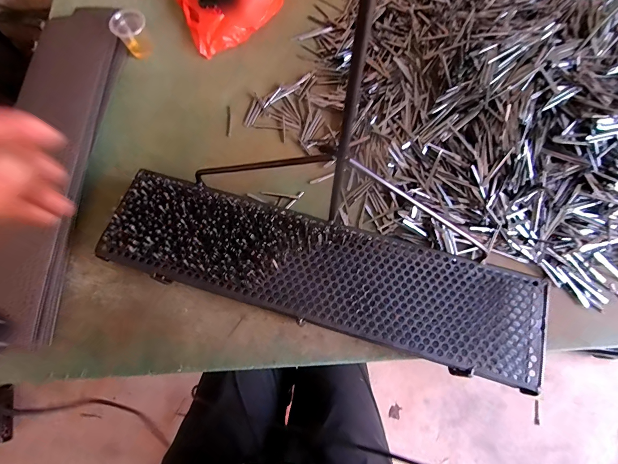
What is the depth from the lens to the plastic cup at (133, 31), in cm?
63.2
